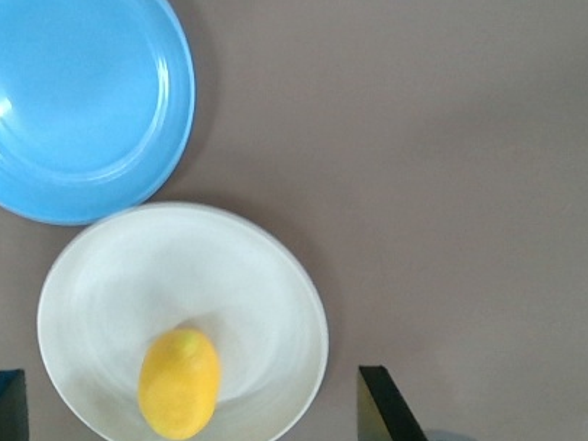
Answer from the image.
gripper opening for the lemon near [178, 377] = 58 mm.
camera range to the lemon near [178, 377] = 402 mm.
